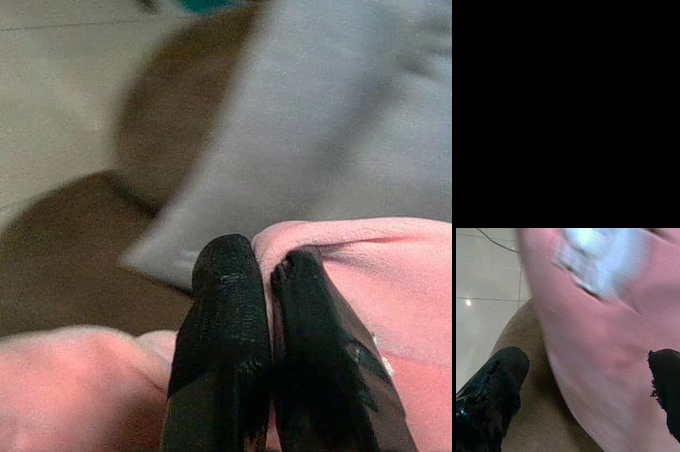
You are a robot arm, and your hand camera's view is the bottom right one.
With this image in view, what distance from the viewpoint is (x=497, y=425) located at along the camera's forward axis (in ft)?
0.22

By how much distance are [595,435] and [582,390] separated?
0.183ft

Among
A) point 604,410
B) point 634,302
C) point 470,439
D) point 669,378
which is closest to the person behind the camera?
point 470,439

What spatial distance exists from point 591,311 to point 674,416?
0.08 metres

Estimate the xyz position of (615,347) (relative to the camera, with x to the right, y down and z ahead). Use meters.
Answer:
(0.033, 0.005, 0.129)

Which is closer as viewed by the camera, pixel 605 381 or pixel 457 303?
pixel 605 381

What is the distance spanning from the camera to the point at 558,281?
0.14 metres

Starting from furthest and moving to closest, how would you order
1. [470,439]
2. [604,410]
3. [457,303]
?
[457,303] > [604,410] > [470,439]

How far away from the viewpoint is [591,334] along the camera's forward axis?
133mm

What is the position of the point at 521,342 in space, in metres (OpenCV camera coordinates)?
(-0.117, 0.005, 0.480)

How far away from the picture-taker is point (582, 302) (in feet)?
0.44

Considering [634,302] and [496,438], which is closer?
[496,438]

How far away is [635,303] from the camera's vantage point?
122 millimetres

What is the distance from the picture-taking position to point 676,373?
0.08m

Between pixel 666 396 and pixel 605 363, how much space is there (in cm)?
5.5

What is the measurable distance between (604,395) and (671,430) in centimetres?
7.0

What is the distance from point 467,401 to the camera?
0.06 meters

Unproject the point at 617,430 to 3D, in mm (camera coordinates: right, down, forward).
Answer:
(41, 75, 155)

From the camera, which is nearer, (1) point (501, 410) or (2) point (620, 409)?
(1) point (501, 410)

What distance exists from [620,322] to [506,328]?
1.496 feet

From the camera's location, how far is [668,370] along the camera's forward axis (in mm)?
85

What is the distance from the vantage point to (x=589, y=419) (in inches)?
7.30

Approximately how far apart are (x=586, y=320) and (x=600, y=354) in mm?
26
